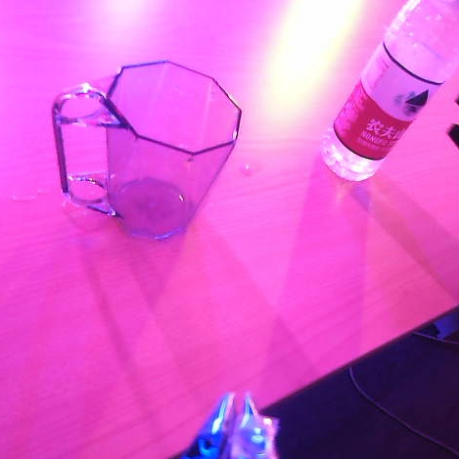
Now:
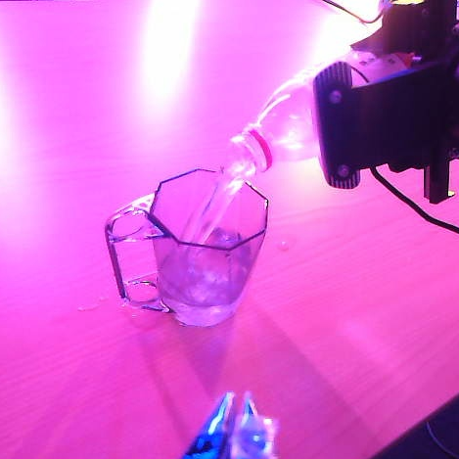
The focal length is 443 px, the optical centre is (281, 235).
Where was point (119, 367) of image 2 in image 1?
[54, 266]
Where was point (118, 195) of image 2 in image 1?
[70, 83]
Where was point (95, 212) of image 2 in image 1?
[39, 97]
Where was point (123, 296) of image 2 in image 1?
[66, 190]
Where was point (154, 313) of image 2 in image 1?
[98, 216]
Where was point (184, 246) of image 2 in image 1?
[142, 141]
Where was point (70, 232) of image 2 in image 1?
[10, 114]
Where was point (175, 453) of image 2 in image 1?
[108, 361]
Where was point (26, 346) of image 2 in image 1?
out of view
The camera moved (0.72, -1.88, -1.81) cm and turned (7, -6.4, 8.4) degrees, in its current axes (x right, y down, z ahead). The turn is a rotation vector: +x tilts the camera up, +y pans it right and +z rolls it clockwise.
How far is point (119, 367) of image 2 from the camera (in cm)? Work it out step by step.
In image 1: (54, 266)
Lens distortion: small
Corrected for the turn = (54, 266) rotated by (-7, 6.4, -8.4) degrees = (120, 347)
Shift in y = 347 - 367 = -20 px
Pixels from centre = 347 - 235 = 112 px
Depth = (focal length · move down - pixels from centre · move ahead) / shift = (443 · (-1.88) - 112 · (-1.81)) / (-20) = (-832.84 - (-202.72)) / (-20) = -630.12 / (-20) = 31.5 cm
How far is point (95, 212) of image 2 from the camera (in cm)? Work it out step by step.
In image 1: (39, 97)
Lens distortion: small
Corrected for the turn = (39, 97) rotated by (-7, 6.4, -8.4) degrees = (93, 190)
Shift in y = 190 - 212 = -22 px
Pixels from centre = 190 - 235 = -45 px
Depth = (focal length · move down - pixels from centre · move ahead) / shift = (443 · (-1.88) - (-45) · (-1.81)) / (-22) = (-832.84 - 81.45) / (-22) = -914.29 / (-22) = 41.6 cm
